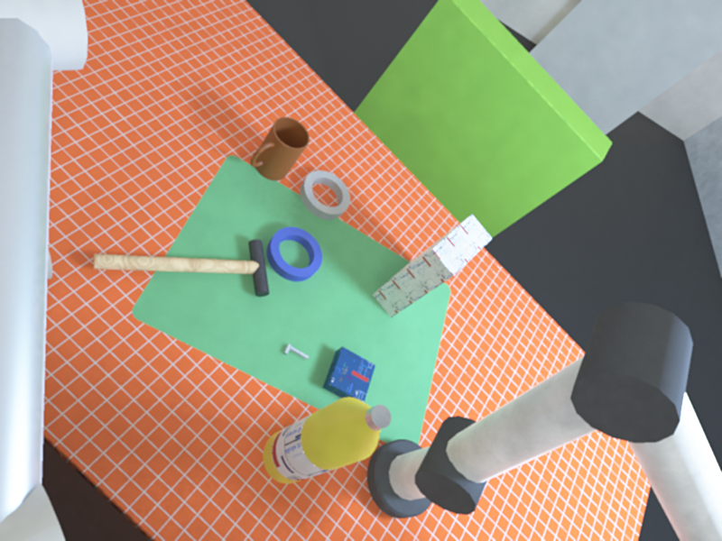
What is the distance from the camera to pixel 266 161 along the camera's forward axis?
115.4cm

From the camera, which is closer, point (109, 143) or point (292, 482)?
point (292, 482)

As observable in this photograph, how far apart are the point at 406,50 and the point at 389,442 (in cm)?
142.3

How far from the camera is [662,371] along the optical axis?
54.7 centimetres

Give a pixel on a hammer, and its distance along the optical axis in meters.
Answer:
(193, 265), 0.994 meters

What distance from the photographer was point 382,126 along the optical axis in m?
2.19

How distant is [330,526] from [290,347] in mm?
314

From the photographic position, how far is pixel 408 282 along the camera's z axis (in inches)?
43.81

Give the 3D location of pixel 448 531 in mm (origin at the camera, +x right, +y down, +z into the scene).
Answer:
(165, 490, 1048)

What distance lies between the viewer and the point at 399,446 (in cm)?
103.2

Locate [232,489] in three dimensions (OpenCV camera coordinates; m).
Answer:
(-0.205, 0.348, 0.889)

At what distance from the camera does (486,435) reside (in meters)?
0.77

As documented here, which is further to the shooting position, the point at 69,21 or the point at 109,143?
the point at 109,143

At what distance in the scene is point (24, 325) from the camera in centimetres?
32.7

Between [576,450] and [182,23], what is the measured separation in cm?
133.2

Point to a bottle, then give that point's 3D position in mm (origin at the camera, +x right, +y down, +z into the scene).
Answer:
[325,440], at (-48, 230, 755)

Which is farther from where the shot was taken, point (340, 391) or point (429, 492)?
point (340, 391)

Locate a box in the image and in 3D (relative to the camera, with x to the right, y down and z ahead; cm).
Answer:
[433, 266], at (13.7, -0.8, 105.0)

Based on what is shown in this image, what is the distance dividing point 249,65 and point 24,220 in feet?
3.50

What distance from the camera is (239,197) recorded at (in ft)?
3.73
